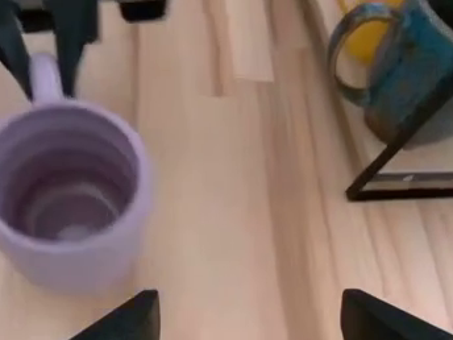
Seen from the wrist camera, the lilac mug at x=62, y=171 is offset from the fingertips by 10.3 centimetres left.
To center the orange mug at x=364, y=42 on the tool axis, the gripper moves 12.0 centimetres right and 8.0 centimetres up.
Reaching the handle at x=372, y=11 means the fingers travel 8.7 centimetres right, 9.2 centimetres up and 20.4 centimetres forward.
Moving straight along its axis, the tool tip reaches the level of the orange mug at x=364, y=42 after 31.7 centimetres.
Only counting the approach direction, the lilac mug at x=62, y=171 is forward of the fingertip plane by 15.6 centimetres.
